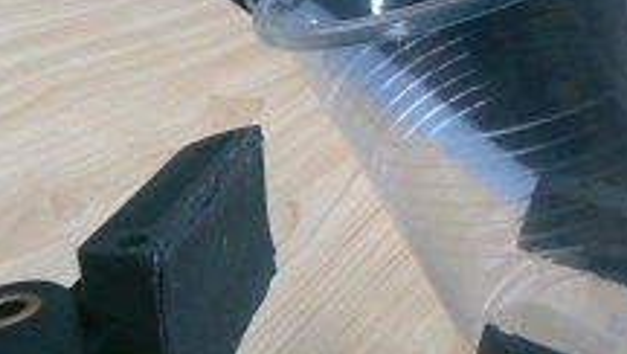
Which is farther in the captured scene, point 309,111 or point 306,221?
point 309,111

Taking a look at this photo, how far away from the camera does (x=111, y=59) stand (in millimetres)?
356

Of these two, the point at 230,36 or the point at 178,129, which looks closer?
the point at 178,129

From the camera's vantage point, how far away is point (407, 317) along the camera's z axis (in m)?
0.287

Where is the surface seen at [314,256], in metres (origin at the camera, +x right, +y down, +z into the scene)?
(0.002, 0.037, 0.298)

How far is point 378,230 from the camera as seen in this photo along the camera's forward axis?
12.67 inches

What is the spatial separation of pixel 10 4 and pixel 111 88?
0.262 feet

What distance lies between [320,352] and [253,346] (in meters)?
0.027

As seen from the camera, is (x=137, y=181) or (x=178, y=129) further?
(x=178, y=129)

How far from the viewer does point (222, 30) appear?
406 millimetres

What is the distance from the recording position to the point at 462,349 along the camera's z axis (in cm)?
28.3

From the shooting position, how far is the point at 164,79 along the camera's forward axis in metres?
0.357

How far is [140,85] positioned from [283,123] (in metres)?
0.076

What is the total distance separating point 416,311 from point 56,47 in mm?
229

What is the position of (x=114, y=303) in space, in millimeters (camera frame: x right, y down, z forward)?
(-21, 14, 75)

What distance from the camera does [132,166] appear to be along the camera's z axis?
1.007 feet

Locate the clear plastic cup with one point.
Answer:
[506, 94]

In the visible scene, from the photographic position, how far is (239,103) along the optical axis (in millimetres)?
362
